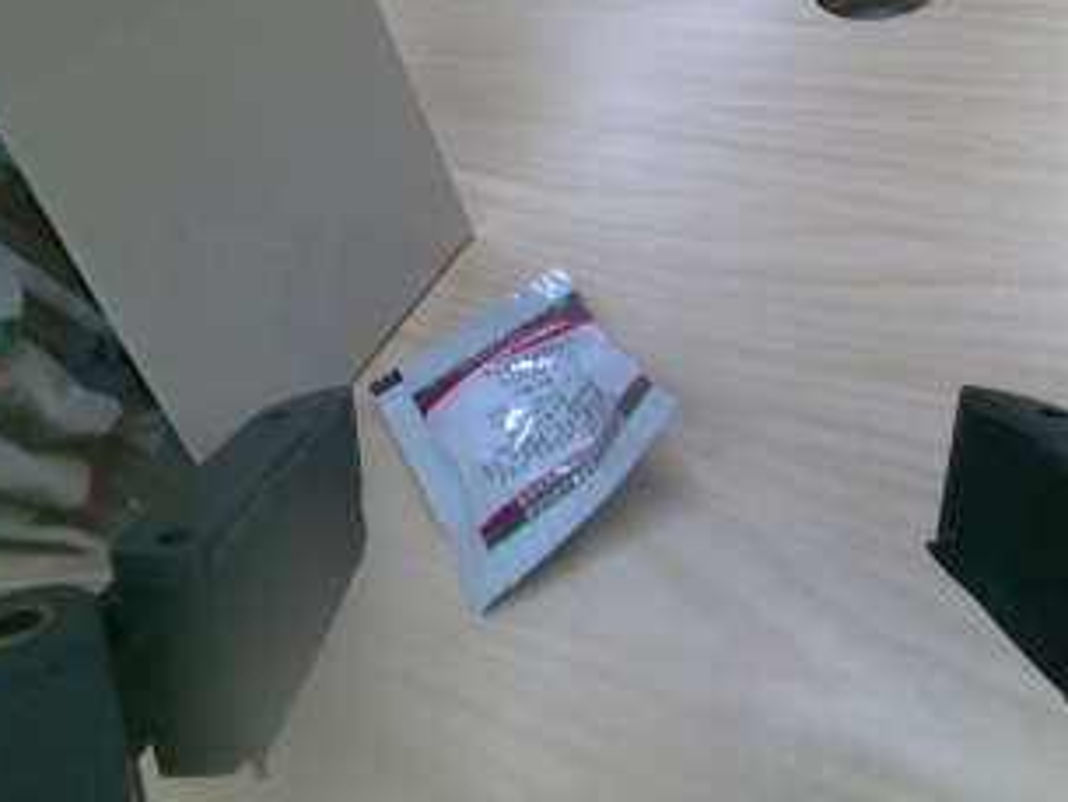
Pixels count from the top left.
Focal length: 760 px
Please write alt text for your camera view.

A striped packet lying on a light wooden surface between the dark fingers of a gripper.

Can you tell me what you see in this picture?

A small silvery-white packet with red and green bands lies on a pale wood-grain surface between two dark gripper fingers, beside a plain greyish panel with some white, red and green items behind it.

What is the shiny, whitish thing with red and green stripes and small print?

A small sealed packet

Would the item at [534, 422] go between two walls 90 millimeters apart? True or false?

true

